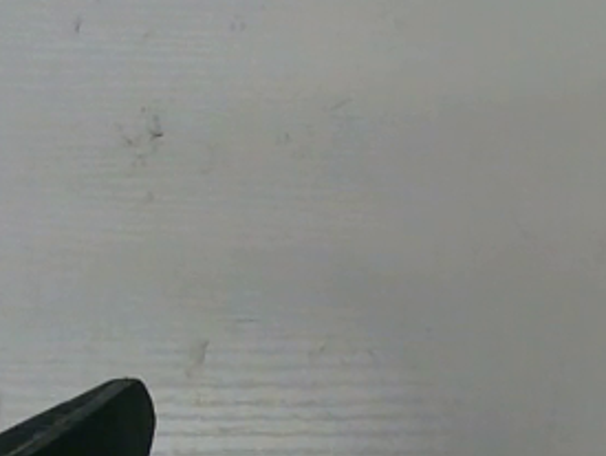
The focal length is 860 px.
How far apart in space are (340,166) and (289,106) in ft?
0.09

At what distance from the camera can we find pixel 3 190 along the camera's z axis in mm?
275

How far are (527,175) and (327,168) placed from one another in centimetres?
6.9

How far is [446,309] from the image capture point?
0.894 feet

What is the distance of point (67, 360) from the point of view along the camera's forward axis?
10.21 inches

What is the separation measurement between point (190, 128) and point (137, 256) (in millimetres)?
46

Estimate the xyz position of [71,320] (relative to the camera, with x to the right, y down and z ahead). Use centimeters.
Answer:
(-6.7, 2.8, 26.3)

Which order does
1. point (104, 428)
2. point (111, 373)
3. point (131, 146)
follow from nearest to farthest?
point (104, 428) → point (111, 373) → point (131, 146)

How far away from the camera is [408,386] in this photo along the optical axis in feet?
0.86

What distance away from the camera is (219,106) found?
0.29 meters

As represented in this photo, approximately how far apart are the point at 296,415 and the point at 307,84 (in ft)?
0.36

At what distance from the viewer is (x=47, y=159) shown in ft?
0.92

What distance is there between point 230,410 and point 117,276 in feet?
0.17

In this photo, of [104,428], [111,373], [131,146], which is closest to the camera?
[104,428]

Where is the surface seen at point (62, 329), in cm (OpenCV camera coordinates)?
(-6.9, 3.0, 26.2)

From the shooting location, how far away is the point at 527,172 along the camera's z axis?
0.955ft

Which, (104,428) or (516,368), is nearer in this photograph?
(104,428)

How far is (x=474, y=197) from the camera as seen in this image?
11.28 inches

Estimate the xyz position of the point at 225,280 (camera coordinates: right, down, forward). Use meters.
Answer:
(-0.023, 0.017, 0.271)

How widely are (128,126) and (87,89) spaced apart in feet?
0.06

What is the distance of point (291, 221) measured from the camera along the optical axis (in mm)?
279

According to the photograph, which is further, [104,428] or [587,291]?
[587,291]

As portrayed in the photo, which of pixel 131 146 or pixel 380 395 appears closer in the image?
pixel 380 395
